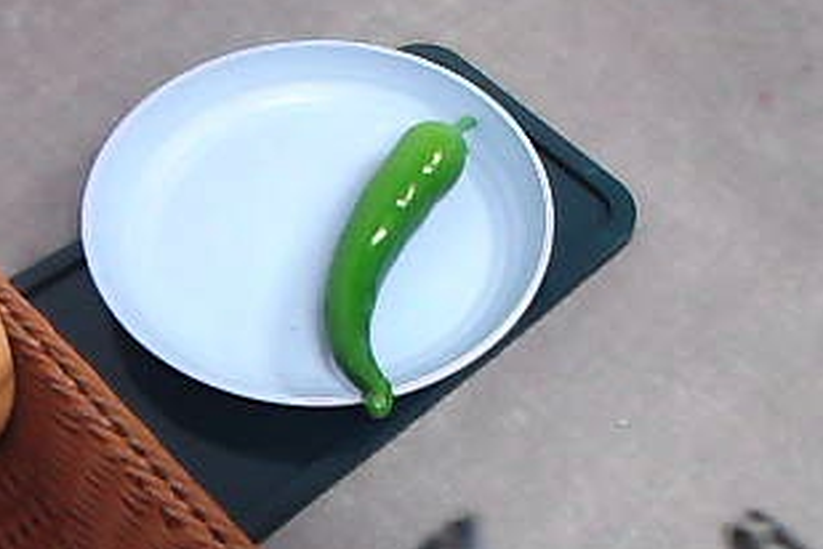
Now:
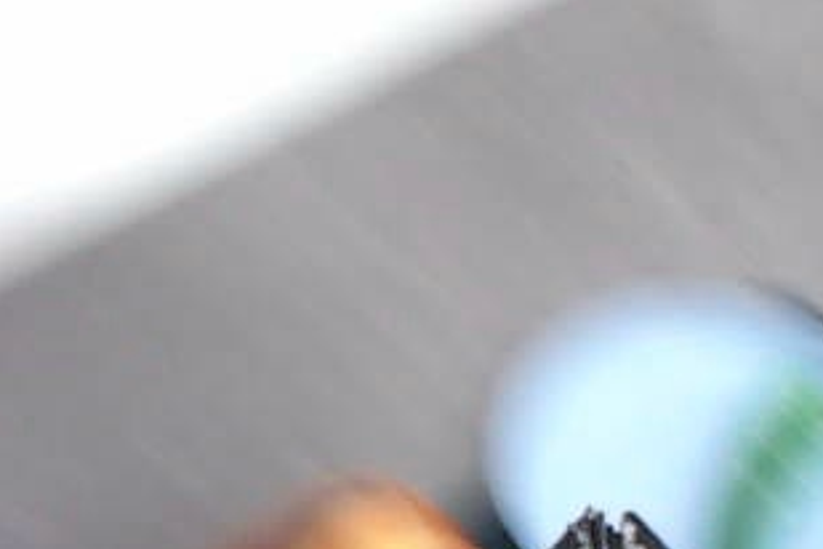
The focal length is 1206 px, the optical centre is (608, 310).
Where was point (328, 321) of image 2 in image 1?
out of view
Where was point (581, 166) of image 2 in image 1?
out of view
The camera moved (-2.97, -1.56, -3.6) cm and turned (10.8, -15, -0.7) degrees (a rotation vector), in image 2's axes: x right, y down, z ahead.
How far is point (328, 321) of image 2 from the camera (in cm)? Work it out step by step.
In image 1: out of view, so can't triangulate
Depth ≈ 71.0 cm
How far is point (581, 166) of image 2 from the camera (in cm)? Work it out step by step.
In image 1: out of view, so can't triangulate
Depth ≈ 79.3 cm
